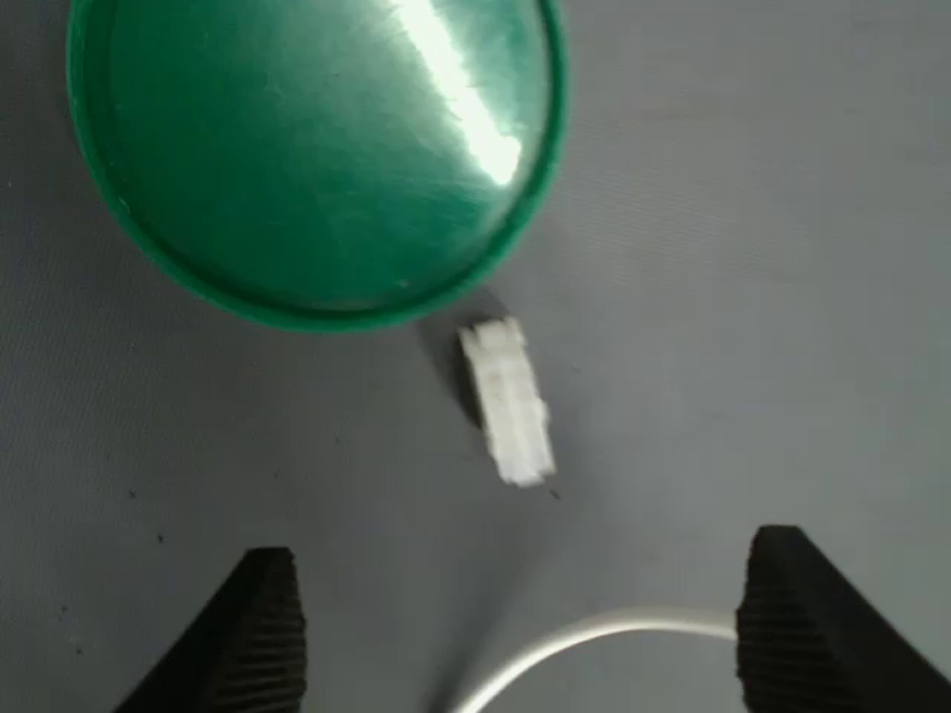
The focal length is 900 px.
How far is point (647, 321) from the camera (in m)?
0.187
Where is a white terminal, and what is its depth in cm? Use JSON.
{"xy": [505, 400], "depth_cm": 17.1}
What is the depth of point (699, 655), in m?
0.212
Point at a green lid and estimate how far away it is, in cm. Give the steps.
Pixel: (314, 149)
Endpoints: (88, 166), (554, 166)
Apparent span = 554 - 88 = 466 px
Actual span ≈ 8.5 cm
Depth = focal length × actual span / apparent span = 900 × 8.5 / 466 = 16.4 cm
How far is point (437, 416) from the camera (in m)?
0.189
